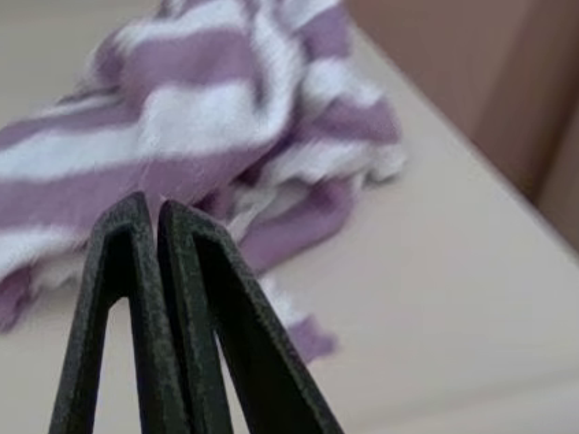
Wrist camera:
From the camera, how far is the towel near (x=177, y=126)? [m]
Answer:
0.309 m
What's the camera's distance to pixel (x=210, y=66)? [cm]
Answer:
32.3 cm
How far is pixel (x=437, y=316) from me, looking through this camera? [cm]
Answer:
34.0 cm
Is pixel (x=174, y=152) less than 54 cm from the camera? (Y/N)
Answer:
Y
